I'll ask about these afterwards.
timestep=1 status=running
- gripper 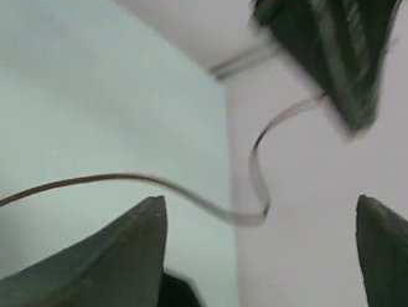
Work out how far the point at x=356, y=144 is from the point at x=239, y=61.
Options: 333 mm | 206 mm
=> 333 mm
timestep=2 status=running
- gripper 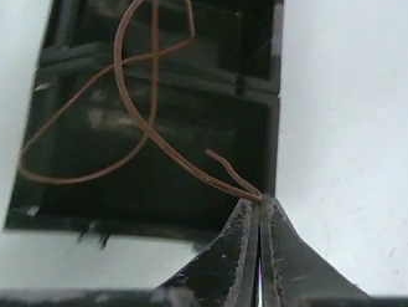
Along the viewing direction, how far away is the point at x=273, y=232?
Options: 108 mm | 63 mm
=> 108 mm
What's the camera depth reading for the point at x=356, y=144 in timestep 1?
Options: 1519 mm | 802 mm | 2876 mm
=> 802 mm
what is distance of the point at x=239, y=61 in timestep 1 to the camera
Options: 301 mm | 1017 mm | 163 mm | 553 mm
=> 1017 mm
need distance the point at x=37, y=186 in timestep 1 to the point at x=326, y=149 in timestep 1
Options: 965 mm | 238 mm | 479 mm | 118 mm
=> 479 mm
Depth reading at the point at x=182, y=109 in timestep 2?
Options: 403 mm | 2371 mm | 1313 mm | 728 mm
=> 403 mm
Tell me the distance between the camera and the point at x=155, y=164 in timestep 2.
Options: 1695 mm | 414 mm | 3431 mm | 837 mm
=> 414 mm
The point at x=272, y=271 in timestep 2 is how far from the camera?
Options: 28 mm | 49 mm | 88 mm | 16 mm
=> 88 mm
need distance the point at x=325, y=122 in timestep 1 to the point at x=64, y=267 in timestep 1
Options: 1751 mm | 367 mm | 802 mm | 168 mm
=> 802 mm
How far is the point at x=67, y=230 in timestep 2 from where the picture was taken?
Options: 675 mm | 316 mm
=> 316 mm
